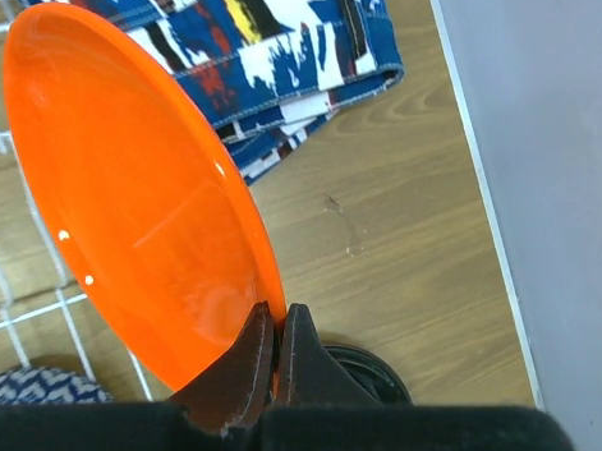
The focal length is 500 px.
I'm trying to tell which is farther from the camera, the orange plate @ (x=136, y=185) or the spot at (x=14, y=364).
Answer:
the spot at (x=14, y=364)
